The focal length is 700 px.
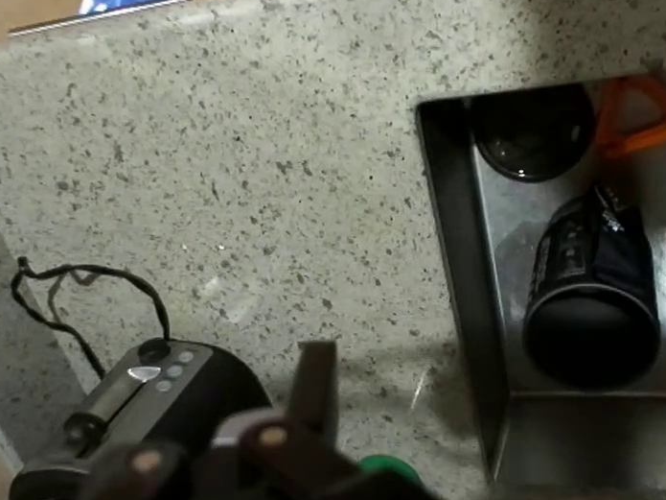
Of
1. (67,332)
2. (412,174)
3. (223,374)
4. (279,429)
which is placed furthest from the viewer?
(67,332)

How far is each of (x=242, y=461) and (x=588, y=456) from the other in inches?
25.68

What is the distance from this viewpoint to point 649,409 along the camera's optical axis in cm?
71.3

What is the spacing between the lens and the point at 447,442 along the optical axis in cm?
64.8

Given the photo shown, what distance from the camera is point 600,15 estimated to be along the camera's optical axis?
43.6 centimetres

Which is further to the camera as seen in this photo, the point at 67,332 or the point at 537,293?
the point at 67,332

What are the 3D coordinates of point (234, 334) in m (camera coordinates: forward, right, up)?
(0.668, -0.092, -0.080)

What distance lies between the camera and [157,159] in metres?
0.601

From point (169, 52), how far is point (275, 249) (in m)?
0.174

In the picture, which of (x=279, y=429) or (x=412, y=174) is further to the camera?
(x=412, y=174)

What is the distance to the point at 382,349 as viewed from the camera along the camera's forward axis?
62.0 cm

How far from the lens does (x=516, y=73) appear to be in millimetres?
471

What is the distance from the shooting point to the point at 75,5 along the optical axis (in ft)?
2.778

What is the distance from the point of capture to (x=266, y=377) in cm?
68.1

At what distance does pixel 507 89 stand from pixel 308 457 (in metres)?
0.414

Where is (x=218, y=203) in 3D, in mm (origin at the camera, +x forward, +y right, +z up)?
(601, -94, 38)

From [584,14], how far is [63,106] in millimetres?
416

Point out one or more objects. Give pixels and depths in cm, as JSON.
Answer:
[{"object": "black mug", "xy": [590, 336], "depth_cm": 53.1}]
